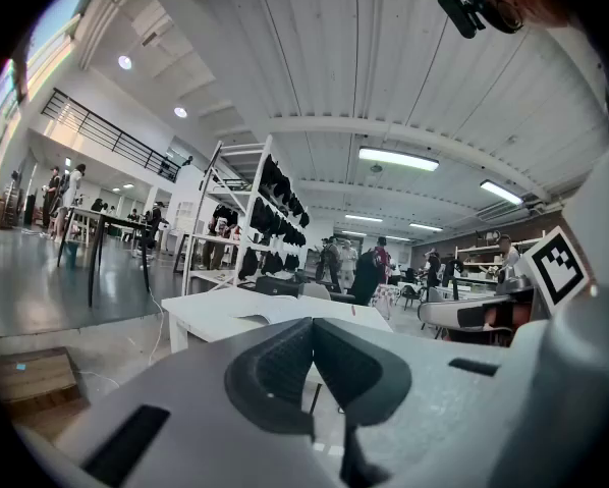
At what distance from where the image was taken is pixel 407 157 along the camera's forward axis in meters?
1.669

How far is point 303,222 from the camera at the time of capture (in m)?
2.822

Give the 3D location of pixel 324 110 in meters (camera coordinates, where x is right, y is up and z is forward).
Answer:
(0.253, 1.785, 1.654)

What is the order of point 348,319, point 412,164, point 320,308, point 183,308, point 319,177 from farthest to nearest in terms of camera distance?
point 319,177 → point 412,164 → point 320,308 → point 348,319 → point 183,308

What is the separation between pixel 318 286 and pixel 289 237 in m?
1.124

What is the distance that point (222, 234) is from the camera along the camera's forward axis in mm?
1343

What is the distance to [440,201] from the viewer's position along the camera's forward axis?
3035 millimetres

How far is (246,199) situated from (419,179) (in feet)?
10.852

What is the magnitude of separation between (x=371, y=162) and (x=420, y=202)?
1.829 meters

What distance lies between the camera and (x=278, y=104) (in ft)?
5.406

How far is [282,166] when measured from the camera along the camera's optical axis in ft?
9.335

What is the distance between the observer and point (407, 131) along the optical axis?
1.483 meters

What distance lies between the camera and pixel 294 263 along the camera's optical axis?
7.967 ft

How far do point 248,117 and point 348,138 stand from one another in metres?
1.491

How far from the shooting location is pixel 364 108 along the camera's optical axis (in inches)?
58.19

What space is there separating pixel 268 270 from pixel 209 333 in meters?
1.227

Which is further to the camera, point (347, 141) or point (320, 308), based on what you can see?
point (347, 141)

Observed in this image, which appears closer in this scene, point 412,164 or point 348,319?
point 348,319

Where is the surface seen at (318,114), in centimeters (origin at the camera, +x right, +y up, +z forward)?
(17.8, 178.5, 173.7)

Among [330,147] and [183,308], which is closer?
[183,308]

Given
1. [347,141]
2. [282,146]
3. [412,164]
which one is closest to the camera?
[412,164]

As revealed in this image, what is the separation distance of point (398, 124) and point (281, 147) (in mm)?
1931

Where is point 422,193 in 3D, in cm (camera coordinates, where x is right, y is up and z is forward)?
(283.0, 123.1, 304.5)
